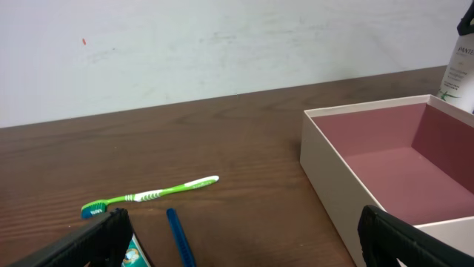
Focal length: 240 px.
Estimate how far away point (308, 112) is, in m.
0.322
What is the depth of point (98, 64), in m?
0.529
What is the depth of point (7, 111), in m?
0.545
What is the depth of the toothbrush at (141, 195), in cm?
31.3
